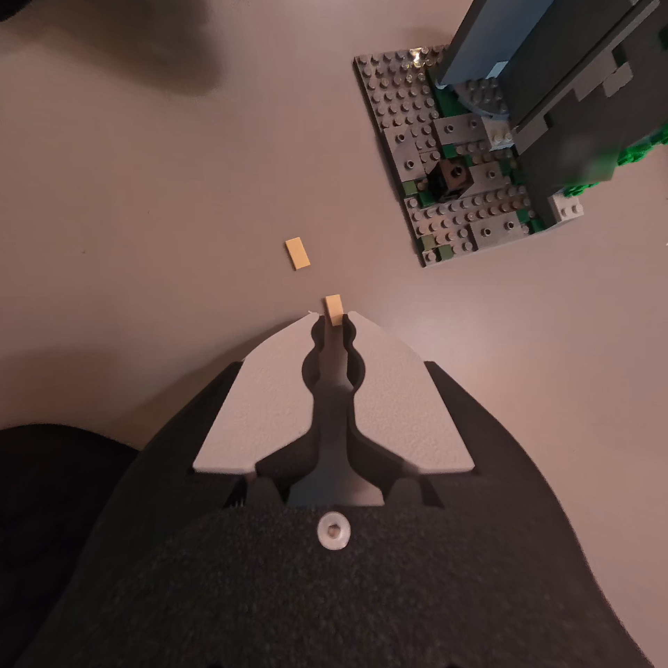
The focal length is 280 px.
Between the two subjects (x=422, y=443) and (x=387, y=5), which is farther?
(x=387, y=5)

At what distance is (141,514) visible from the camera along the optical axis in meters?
0.055

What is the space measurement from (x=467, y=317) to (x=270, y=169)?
13.7 cm

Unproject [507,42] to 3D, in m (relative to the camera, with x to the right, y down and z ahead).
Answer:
(0.091, -0.154, 0.147)

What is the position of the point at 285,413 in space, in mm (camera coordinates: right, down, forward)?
(-13, 22, 76)

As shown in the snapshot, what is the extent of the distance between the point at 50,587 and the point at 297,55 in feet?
0.886

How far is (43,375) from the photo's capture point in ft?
0.407

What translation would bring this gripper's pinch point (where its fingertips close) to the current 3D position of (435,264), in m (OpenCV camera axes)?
(0.058, -0.032, 0.017)

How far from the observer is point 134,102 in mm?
141

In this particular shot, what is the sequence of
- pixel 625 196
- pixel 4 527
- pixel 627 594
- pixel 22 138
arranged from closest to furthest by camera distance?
pixel 4 527 < pixel 22 138 < pixel 627 594 < pixel 625 196

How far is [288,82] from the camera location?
15.7 centimetres

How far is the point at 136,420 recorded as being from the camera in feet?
0.423

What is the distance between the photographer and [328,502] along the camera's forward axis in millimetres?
140

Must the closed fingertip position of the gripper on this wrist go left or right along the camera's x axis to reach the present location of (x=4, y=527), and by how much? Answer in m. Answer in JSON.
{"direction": "left", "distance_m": 0.120}

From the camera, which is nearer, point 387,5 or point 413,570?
point 413,570

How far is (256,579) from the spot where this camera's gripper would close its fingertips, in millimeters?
111

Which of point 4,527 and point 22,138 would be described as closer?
point 4,527

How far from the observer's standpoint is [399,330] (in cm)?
15.4

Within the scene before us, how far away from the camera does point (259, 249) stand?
0.146 meters

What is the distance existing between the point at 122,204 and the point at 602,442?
0.296m

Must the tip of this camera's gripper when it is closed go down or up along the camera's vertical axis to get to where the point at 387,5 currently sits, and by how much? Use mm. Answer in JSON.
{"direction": "up", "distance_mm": 193}

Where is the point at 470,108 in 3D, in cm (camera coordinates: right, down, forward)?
(8.0, -13.3, 16.6)

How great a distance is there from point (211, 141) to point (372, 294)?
0.116 metres

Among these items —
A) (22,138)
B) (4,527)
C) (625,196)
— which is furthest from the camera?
(625,196)

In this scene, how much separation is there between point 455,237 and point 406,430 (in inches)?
5.18

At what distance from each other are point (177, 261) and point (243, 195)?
0.048 m

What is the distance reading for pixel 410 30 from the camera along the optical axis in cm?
17.3
